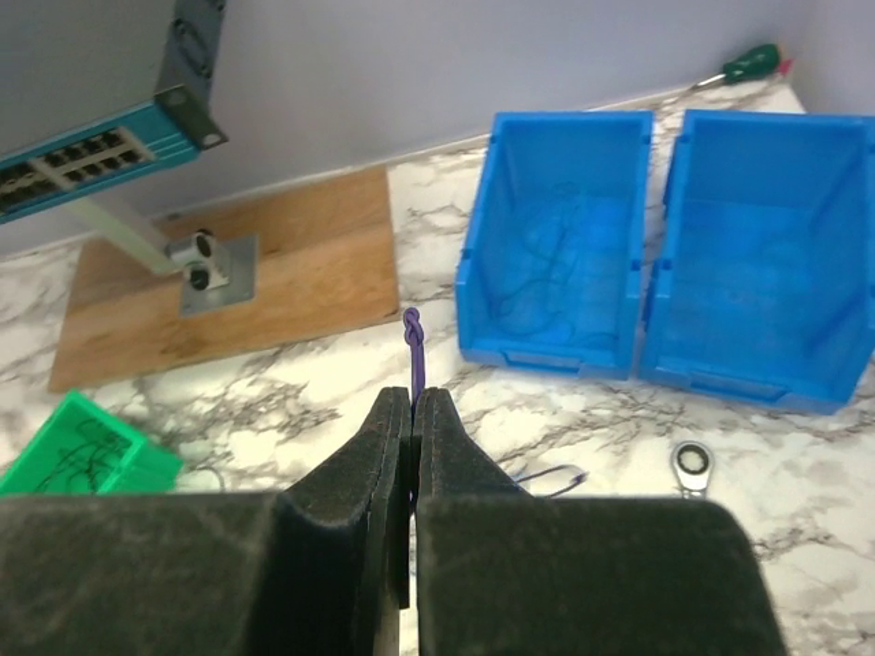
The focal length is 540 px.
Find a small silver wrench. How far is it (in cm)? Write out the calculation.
Position in the image: (691, 457)
Edge pixels: (674, 470), (711, 470)
Size in the image = 711 - 674 = 37 px
Actual size: about 3.0 cm
Distance from the camera = focal length * actual size / size in the image = 540 * 3.0 / 37 = 43.8 cm
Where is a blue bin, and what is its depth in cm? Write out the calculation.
Position in the image: (760, 294)
Edge pixels: (754, 400), (775, 115)
Size in the image = sqrt((775 - 754)^2 + (400 - 115)^2) = 286 px
Actual size: about 24.7 cm
Distance from the camera = focal length * actual size / size in the image = 540 * 24.7 / 286 = 46.6 cm
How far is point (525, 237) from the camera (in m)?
0.592
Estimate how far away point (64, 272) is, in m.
0.737
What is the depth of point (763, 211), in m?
0.542
